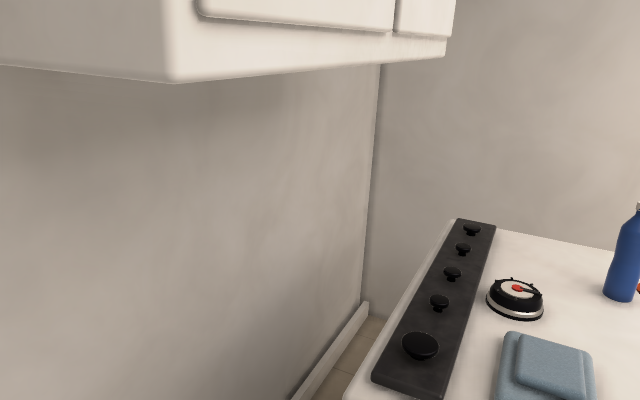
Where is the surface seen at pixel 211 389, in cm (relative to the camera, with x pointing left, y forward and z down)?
(32.2, 134.5, 56.2)

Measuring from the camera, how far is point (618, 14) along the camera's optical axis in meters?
1.705

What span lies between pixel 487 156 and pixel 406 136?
385mm

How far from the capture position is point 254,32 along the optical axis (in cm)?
41.4

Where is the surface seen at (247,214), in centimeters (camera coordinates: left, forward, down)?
(21.5, 134.1, 4.3)

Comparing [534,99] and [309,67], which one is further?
[534,99]

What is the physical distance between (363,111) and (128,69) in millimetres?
1770

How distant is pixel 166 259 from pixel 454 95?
1.509 meters

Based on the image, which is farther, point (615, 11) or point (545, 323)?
point (615, 11)

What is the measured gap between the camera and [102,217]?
874 mm

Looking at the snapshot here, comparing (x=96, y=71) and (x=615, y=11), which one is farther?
(x=615, y=11)

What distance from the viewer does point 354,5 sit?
1.872 feet

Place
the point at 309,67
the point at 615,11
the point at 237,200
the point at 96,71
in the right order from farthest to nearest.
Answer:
the point at 615,11 → the point at 237,200 → the point at 309,67 → the point at 96,71

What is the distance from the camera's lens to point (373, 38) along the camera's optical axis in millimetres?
690

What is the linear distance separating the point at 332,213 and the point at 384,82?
2.308 feet

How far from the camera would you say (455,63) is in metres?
2.005

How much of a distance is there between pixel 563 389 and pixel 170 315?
850mm

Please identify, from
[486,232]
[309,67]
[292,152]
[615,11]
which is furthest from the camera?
[615,11]

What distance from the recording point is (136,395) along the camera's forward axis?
1.056 meters

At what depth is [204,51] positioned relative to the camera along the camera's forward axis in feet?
1.180

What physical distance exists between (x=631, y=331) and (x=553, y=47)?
49.30 inches

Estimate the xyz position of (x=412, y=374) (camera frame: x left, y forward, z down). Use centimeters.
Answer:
(-16.4, 80.2, 30.9)

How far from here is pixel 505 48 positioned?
1.903 m
